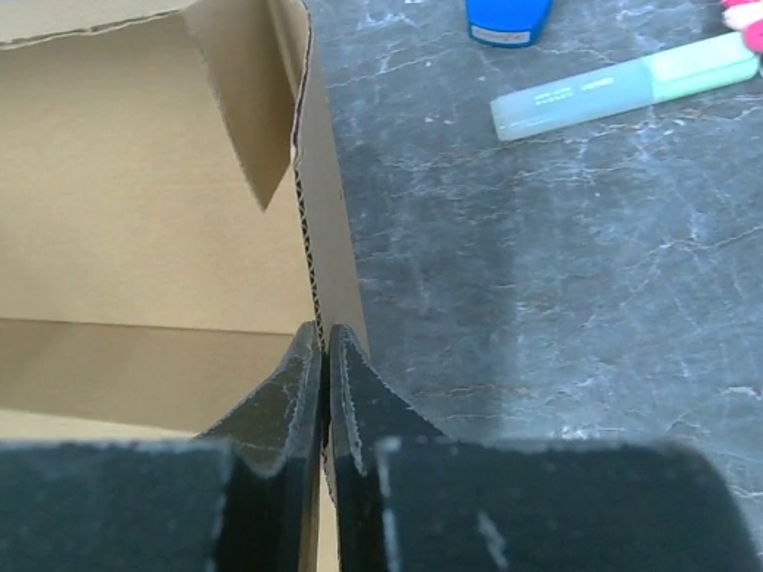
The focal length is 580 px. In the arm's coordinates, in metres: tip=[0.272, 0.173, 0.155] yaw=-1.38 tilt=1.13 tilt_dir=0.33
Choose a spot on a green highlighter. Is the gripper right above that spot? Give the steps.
Green highlighter: at (713, 63)
Going straight down, the gripper lands at: (415, 366)
Gap right in the picture ~ 0.144 m
Gap up in the picture ~ 0.128 m
Picture right, in the arm's axes = (cos(yaw), sin(yaw)) = (cos(-1.38), sin(-1.38)) = (0.190, -0.982)
Picture up, in the arm's axes = (-sin(yaw), cos(yaw)) = (0.982, 0.190)
Move = gap right * picture right + gap up * picture up = 0.144 * (0.190, -0.982) + 0.128 * (0.982, 0.190) = (0.153, -0.117) m
New position = tip + move = (0.272, 0.173) + (0.153, -0.117) = (0.425, 0.056) m
Distance to move = sqrt(0.153**2 + (-0.117)**2) = 0.193 m
Lined up (within 0.02 m)? 0.193 >= 0.02, so no
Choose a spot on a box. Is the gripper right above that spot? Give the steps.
Box: at (110, 232)
Going straight down, the gripper lands at: (415, 366)
Gap right in the picture ~ -0.133 m
Gap up in the picture ~ 0.063 m
Picture right, in the arm's axes = (cos(yaw), sin(yaw)) = (cos(-1.38), sin(-1.38)) = (0.190, -0.982)
Picture up, in the arm's axes = (-sin(yaw), cos(yaw)) = (0.982, 0.190)
Move = gap right * picture right + gap up * picture up = -0.133 * (0.190, -0.982) + 0.063 * (0.982, 0.190) = (0.037, 0.143) m
New position = tip + move = (0.272, 0.173) + (0.037, 0.143) = (0.309, 0.316) m
Distance to move = sqrt(0.037**2 + 0.143**2) = 0.148 m
Lined up (within 0.02 m)? 0.148 >= 0.02, so no
